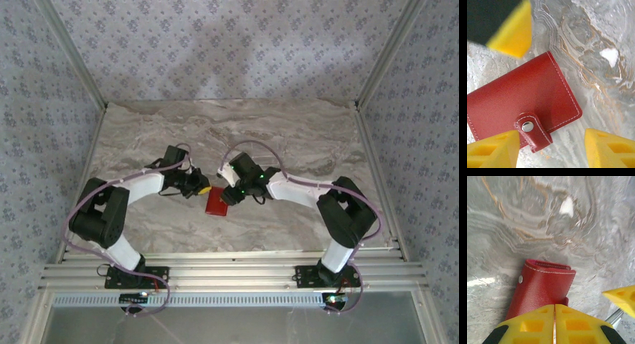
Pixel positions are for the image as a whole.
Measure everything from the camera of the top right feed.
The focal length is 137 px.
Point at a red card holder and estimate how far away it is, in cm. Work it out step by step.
Pixel: (518, 105)
Endpoints: (472, 132), (566, 82)
Span in the image = √((566 − 472)² + (132 − 82)²) = 106 px
True span ≈ 10.3 cm
Distance from the camera = focal length × true span ÷ span in the image = 137 × 10.3 ÷ 106 = 13.3 cm
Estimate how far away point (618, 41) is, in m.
0.150
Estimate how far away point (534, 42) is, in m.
0.160
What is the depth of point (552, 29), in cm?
16.0
